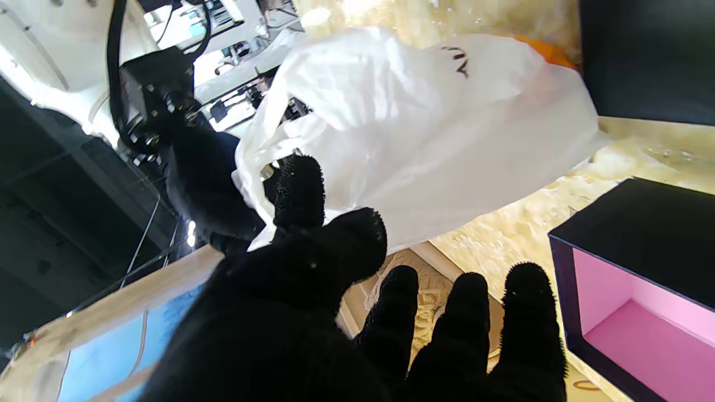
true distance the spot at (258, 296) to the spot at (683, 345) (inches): 12.6
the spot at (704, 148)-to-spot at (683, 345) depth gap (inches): 2.2
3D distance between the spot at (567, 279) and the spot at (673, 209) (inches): 2.9
